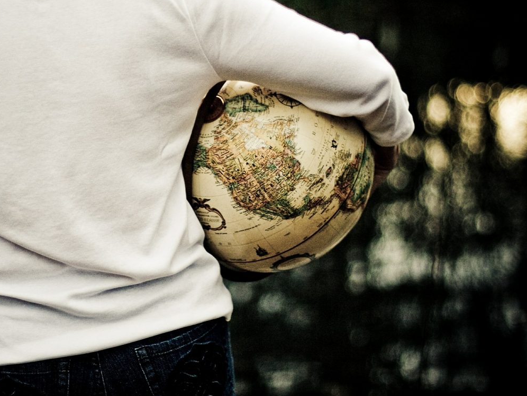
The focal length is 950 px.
width of the globe seen at [276, 178] (cm)? -> approximately 26.6 centimeters
For my depth test, please say which of the globe seen at [276, 178] and the white long-sleeve shirt seen at [71, 144] is the farther object. -> the globe
From this vantage point, how far off is the blue jeans seen at [114, 387] (cm)? -> approximately 118.6 centimeters
